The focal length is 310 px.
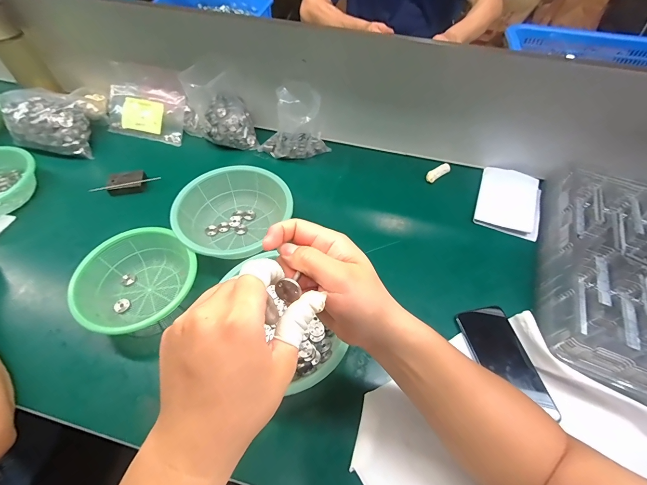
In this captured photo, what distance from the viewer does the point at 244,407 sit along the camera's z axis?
0.189 m

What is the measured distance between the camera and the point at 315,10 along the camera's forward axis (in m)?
1.012

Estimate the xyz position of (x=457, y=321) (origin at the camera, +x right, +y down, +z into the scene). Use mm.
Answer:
(196, 114, 451)

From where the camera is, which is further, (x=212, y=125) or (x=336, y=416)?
(x=212, y=125)

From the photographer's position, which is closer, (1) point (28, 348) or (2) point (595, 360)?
(2) point (595, 360)

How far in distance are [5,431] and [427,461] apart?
19.04 inches

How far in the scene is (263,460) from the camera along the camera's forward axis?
359 mm

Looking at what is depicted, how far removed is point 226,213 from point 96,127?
0.408m

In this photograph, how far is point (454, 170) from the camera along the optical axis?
0.641 metres

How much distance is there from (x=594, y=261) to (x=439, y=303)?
235 millimetres

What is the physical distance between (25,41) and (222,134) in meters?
0.488

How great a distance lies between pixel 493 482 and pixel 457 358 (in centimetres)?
11.8

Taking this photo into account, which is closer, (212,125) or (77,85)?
(212,125)

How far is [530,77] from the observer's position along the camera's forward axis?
534mm

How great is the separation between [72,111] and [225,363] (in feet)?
2.384

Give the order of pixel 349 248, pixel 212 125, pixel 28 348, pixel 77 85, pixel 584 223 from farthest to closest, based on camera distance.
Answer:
1. pixel 77 85
2. pixel 212 125
3. pixel 584 223
4. pixel 28 348
5. pixel 349 248

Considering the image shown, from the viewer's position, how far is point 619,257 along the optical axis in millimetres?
450

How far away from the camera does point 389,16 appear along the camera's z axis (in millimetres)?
1082

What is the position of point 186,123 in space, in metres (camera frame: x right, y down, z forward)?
(-0.304, -0.265, 0.697)

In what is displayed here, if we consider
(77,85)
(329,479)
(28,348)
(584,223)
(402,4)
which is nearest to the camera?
(329,479)

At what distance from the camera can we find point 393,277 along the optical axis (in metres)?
0.522

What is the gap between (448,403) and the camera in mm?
286

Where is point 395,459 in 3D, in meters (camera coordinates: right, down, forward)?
(0.084, 0.253, 0.364)
